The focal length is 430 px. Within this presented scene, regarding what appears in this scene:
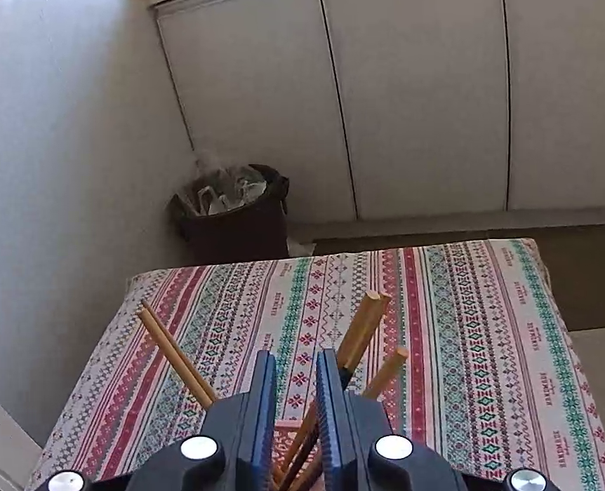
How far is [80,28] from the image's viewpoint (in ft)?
2.139

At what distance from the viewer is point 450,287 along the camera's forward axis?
1.706 feet

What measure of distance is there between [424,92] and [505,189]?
32.5 cm

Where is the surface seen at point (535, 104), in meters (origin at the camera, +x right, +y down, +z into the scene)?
(0.542, -0.332, 0.863)

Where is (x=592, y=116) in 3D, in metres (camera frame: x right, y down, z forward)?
(0.700, -0.319, 0.842)

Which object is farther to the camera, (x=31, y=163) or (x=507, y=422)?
(x=31, y=163)

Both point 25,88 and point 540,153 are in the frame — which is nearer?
point 25,88

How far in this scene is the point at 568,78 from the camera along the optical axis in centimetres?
80.9

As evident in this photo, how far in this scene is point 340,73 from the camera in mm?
917

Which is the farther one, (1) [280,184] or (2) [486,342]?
(1) [280,184]

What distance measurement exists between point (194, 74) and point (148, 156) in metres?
0.247

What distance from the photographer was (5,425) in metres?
0.358

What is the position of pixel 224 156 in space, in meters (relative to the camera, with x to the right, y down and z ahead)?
(-0.201, -0.231, 1.087)

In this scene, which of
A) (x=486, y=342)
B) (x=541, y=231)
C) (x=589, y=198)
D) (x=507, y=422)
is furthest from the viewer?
(x=541, y=231)

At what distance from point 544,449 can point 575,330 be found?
1.915 ft

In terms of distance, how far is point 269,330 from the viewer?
0.517 meters

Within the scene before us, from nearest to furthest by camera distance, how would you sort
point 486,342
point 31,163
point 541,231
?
point 486,342 → point 31,163 → point 541,231

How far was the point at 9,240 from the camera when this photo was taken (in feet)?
1.696

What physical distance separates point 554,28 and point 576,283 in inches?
23.42

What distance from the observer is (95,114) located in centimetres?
71.1

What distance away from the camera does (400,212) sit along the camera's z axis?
110.2cm

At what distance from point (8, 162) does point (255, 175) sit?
0.596 metres

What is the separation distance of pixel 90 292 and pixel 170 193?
1.168ft
